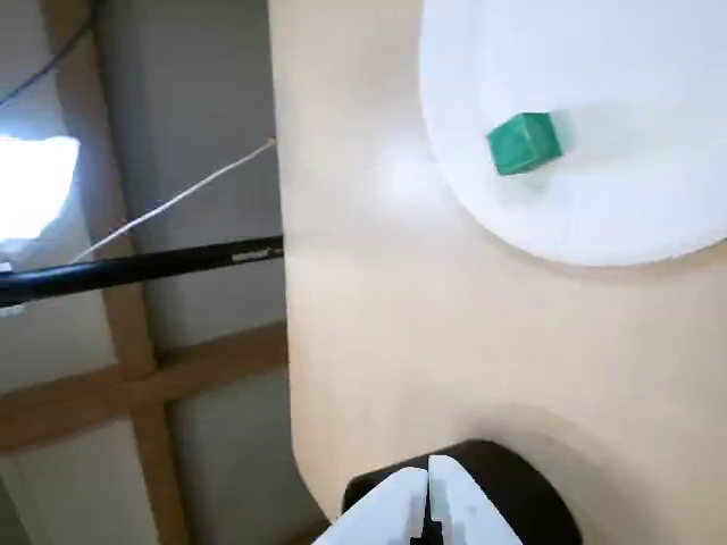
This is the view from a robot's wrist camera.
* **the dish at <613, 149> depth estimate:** 161 mm
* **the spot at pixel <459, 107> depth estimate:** 210 mm
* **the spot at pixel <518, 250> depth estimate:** 207 mm
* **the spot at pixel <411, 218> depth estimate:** 255 mm
